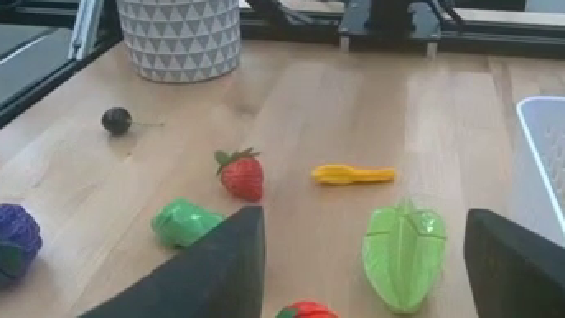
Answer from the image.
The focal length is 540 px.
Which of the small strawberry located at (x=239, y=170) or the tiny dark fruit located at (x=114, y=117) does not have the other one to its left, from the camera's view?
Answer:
the tiny dark fruit
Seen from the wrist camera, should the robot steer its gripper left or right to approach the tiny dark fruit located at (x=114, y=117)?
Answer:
left
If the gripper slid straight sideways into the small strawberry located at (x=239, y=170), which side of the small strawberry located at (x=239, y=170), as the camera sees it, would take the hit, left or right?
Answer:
right
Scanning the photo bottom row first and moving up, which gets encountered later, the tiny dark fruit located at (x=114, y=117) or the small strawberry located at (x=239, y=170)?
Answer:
the tiny dark fruit
